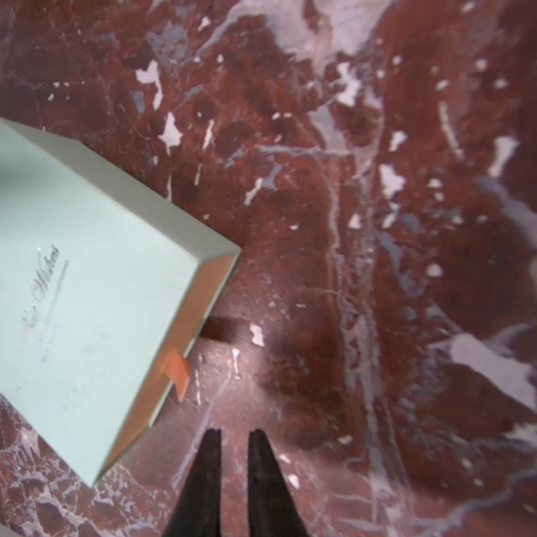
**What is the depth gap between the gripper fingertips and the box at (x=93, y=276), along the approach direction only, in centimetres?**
2.4 centimetres

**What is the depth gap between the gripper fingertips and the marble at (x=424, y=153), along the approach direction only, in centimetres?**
3.5 centimetres

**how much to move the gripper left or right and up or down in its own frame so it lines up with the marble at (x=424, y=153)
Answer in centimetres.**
right 5.8 centimetres, up 7.6 centimetres

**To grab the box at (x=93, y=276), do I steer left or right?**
left

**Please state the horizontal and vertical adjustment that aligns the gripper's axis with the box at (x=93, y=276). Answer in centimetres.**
left 4.6 centimetres, up 4.2 centimetres

